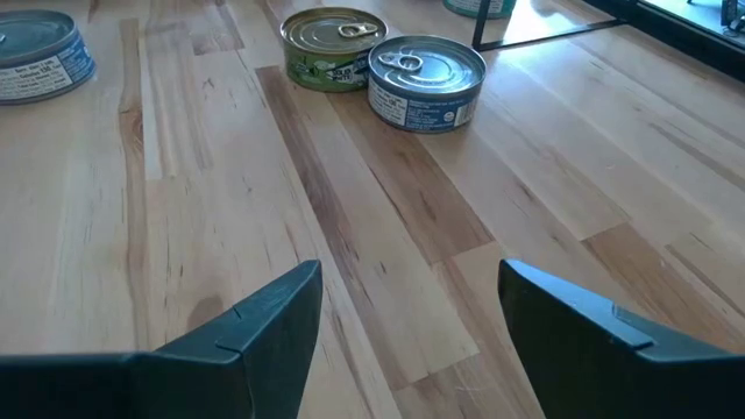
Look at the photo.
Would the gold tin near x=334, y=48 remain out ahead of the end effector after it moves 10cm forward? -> yep
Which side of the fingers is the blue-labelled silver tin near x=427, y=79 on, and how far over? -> My estimate is 2.2cm to the right.
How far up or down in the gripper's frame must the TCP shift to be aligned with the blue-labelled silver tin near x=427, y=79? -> Go 4.8cm up.
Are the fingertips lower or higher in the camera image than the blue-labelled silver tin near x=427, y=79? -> In the camera image, the fingertips appear lower than the blue-labelled silver tin near x=427, y=79.
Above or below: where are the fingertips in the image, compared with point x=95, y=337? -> In the image, the fingertips are above point x=95, y=337.
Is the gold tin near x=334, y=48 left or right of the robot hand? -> Left.
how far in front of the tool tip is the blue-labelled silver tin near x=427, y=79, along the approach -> 18.4cm more.
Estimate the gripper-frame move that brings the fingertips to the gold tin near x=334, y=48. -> Go 4.6cm to the left, 7.0cm up and 21.5cm forward.
